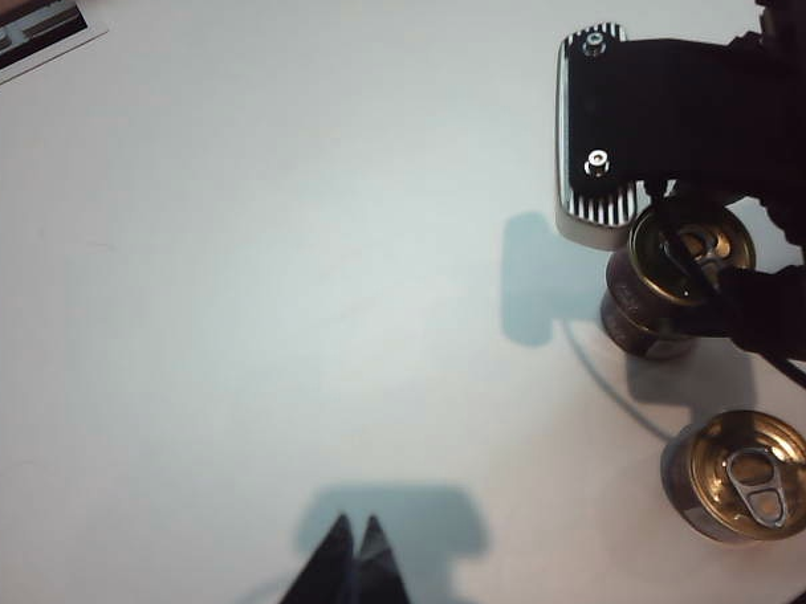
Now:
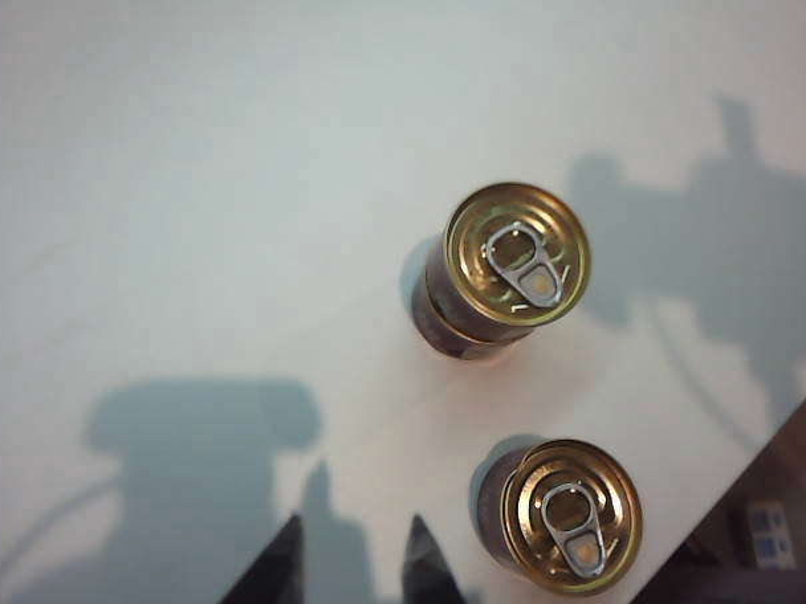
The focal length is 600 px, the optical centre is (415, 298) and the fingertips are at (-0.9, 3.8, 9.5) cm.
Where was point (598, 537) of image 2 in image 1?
[779, 494]
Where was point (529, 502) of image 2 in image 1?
[715, 464]
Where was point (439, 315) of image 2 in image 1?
[622, 310]
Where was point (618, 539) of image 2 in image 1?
[801, 498]
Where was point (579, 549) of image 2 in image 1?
[762, 504]
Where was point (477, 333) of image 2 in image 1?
[658, 321]
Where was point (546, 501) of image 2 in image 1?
[730, 461]
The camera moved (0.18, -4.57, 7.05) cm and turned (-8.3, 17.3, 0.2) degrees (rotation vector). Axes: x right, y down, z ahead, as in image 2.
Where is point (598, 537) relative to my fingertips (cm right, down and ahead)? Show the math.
Same point in image 1: (779, 494)
Lens distortion: small
Without the rotation = (779, 494) rotated by (8.3, -17.3, -0.2) degrees = (557, 383)
Shift in y = 383 − 537 = -154 px
Pixels from centre = 383 − 298 = 85 px
Depth = (focal length × move down − pixels from centre × move ahead) / shift = (600 × (-4.57) − 85 × 7.05) / (-154) = (-2742 − 599.25) / (-154) = -3341.25 / (-154) = 21.7 cm
Right of the camera = (x − centre x) × depth / focal length = (598 − 415) × 21.7 / 600 = 6.6 cm
Down from the camera = (y − centre y) × depth / focal length = (537 − 298) × 21.7 / 600 = 8.6 cm
Offset = (right, down, depth) − fingertips = (6.6, 8.6, 21.7) − (-0.9, 3.8, 9.5) = (7.5, 4.8, 12.2) cm
Is that point where the fingertips would close? no
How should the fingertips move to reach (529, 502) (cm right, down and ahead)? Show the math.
Same point in image 1: (715, 464)
Lens distortion: small
Without the rotation = (715, 464) rotated by (8.3, -17.3, -0.2) degrees = (508, 361)
Shift in y = 361 − 502 = -141 px
Pixels from centre = 361 − 298 = 63 px
Depth = (focal length × move down − pixels from centre × move ahead) / shift = (600 × (-4.57) − 63 × 7.05) / (-141) = (-2742 − 444.15) / (-141) = -3186.15 / (-141) = 22.6 cm
Right of the camera = (x − centre x) × depth / focal length = (529 − 415) × 22.6 / 600 = 4.3 cm
Down from the camera = (y − centre y) × depth / focal length = (502 − 298) × 22.6 / 600 = 7.7 cm
Offset = (right, down, depth) − fingertips = (4.3, 7.7, 22.6) − (-0.9, 3.8, 9.5) = (5.2, 3.9, 13.1) cm
Is that point where the fingertips would close? no
